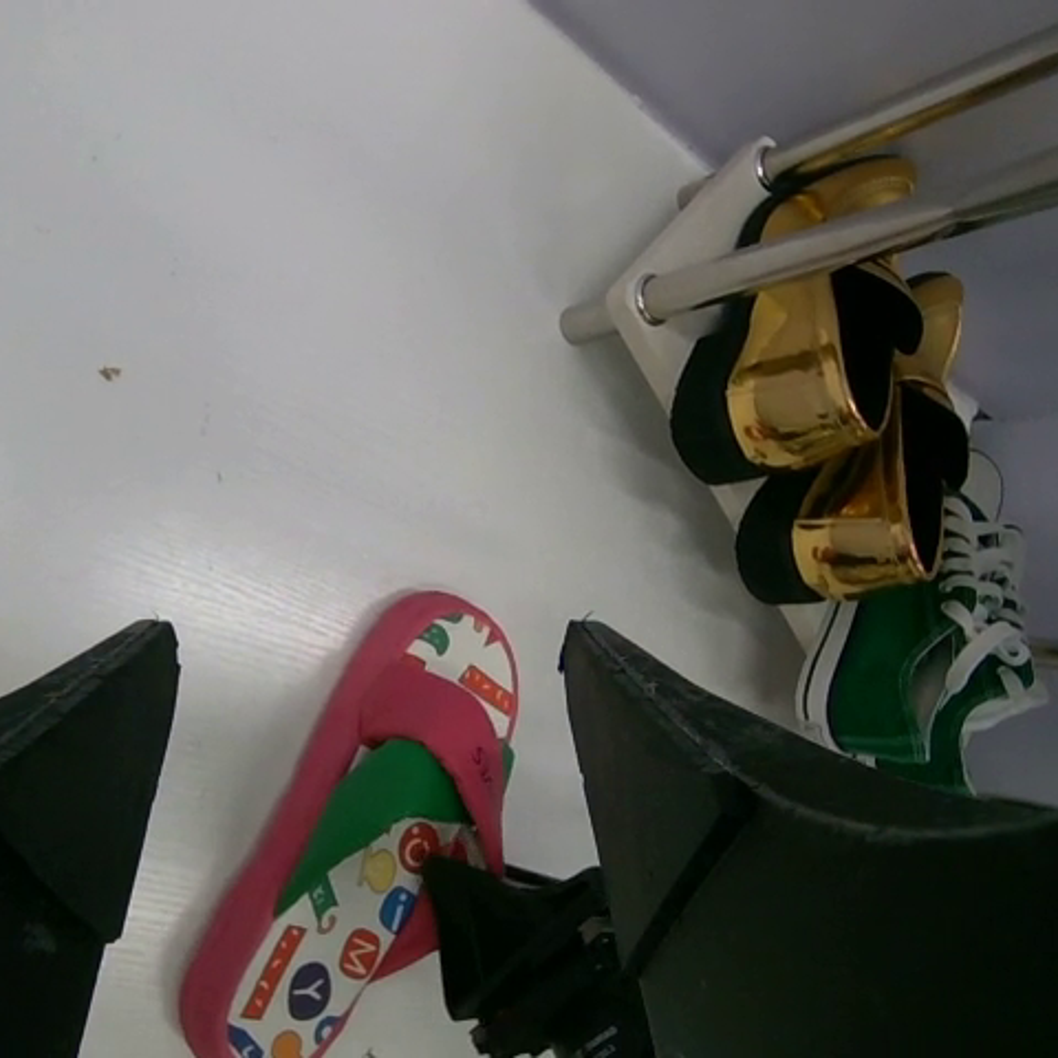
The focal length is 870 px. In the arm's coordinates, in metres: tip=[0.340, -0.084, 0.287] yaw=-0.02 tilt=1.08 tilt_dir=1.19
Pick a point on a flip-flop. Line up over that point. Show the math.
Flip-flop: pixel (325, 913)
Where the gripper would land: (46, 620)
Error right in the picture ≈ 0.122 m
Error up in the picture ≈ -0.141 m
Picture right, in the arm's axes = (cos(yaw), sin(yaw)) = (cos(-0.02), sin(-0.02)) = (1.000, -0.020)
Picture up, in the arm's axes = (-sin(yaw), cos(yaw)) = (0.020, 1.000)
Move = error right * picture right + error up * picture up = 0.122 * (1.000, -0.020) + (-0.141) * (0.020, 1.000) = (0.119, -0.143) m
New position = tip + move = (0.340, -0.084) + (0.119, -0.143) = (0.459, -0.227) m
Length of the move = sqrt(0.119^2 + (-0.143)^2) = 0.186 m
Already lined up (within 0.02 m)? 0.186 >= 0.02, so no
